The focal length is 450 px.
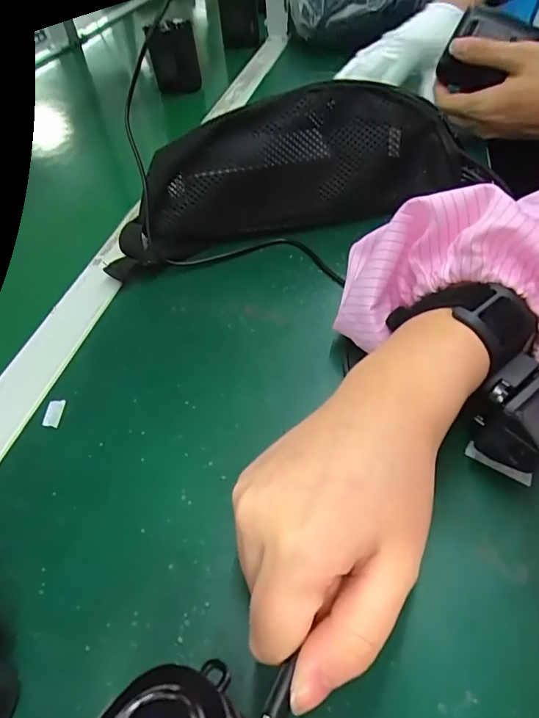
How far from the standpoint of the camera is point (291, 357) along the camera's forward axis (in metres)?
0.299

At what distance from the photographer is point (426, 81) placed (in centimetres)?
54.8

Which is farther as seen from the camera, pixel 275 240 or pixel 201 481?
pixel 275 240

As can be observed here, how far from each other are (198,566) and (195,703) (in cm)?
10.6

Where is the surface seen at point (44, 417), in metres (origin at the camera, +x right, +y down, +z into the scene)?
(-0.140, 0.036, 0.279)

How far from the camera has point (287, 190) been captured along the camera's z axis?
14.85 inches

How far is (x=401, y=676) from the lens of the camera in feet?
0.591

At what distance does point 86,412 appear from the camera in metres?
0.281

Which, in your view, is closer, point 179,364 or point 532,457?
point 532,457

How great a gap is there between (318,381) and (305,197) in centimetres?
18.0

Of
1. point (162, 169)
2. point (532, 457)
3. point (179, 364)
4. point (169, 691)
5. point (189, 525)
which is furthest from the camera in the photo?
point (162, 169)

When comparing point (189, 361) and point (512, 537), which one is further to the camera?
point (189, 361)

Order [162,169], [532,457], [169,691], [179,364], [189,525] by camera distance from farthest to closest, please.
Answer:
[162,169] → [179,364] → [189,525] → [532,457] → [169,691]

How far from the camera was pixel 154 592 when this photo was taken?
0.207 meters

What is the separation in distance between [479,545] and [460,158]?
32.1 centimetres

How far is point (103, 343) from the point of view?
1.053 ft

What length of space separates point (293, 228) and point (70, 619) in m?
0.318

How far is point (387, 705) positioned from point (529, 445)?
12.4 cm

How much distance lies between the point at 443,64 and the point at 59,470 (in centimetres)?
51.7

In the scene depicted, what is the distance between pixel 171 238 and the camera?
377 mm

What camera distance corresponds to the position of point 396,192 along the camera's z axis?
39.3 centimetres

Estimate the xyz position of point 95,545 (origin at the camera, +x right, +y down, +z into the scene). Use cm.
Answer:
(-8.7, 9.3, 22.5)

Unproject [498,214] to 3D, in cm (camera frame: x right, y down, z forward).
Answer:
(11.4, -7.2, 22.3)
